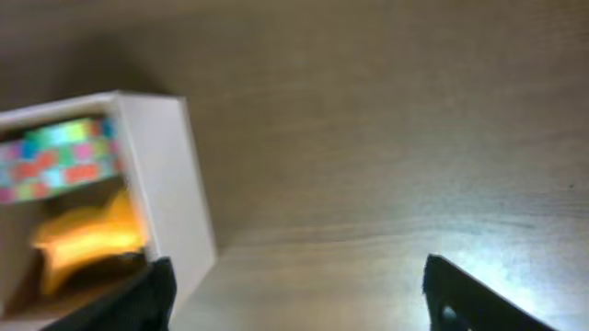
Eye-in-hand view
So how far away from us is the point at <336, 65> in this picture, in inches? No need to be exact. 12
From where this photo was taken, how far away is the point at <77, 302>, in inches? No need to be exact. 12
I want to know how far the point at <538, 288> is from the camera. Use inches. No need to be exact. 12
